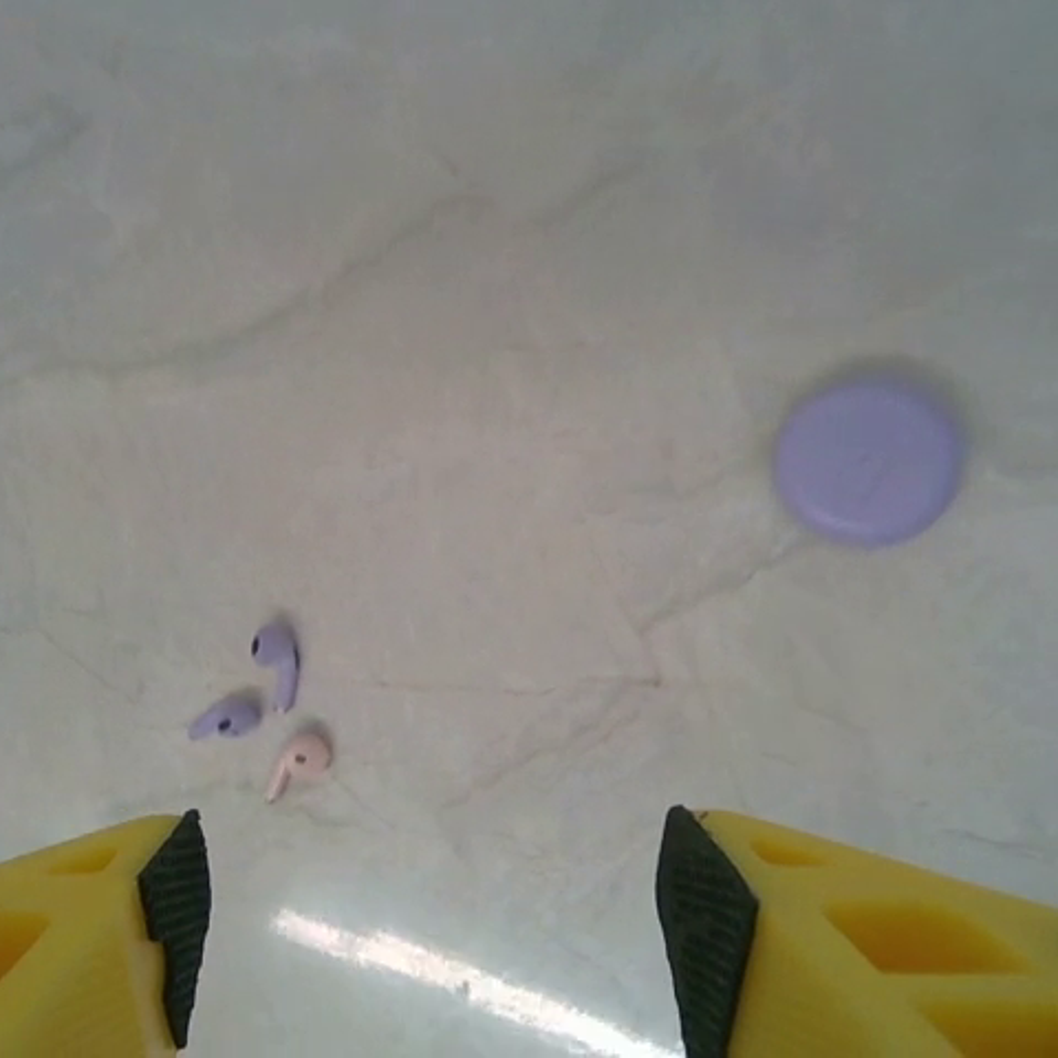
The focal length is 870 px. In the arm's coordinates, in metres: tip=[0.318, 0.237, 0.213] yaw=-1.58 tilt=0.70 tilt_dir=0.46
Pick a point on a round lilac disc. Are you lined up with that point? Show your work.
Round lilac disc: pixel (867, 459)
Where the gripper would land if lowered vertically: (652, 732)
Error right in the image ≈ 0.066 m
Error up in the image ≈ 0.079 m
Image right, in the arm's axes = (cos(yaw), sin(yaw)) = (cos(-1.58), sin(-1.58)) = (-0.009, -1.000)
Image up, in the arm's axes = (-sin(yaw), cos(yaw)) = (1.000, -0.009)
Move = error right * image right + error up * image up = 0.066 * (-0.009, -1.000) + 0.079 * (1.000, -0.009) = (0.078, -0.067) m
Target = tip + move = (0.318, 0.237) + (0.078, -0.067) = (0.396, 0.170) m
Length of the move = sqrt(0.078^2 + (-0.067)^2) = 0.103 m
Lined up (within 0.02 m)? 0.103 >= 0.02, so no
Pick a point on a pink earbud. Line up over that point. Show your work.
Pink earbud: pixel (298, 761)
Where the gripper would land if lowered vertically: (652, 732)
Error right in the image ≈ -0.126 m
Error up in the image ≈ -0.012 m
Image right, in the arm's axes = (cos(yaw), sin(yaw)) = (cos(-1.58), sin(-1.58)) = (-0.009, -1.000)
Image up, in the arm's axes = (-sin(yaw), cos(yaw)) = (1.000, -0.009)
Move = error right * image right + error up * image up = -0.126 * (-0.009, -1.000) + (-0.012) * (1.000, -0.009) = (-0.011, 0.126) m
Target = tip + move = (0.318, 0.237) + (-0.011, 0.126) = (0.307, 0.363) m
Length of the move = sqrt((-0.011)^2 + 0.126^2) = 0.126 m
Lined up to begin with (within 0.02 m)? 0.126 >= 0.02, so no
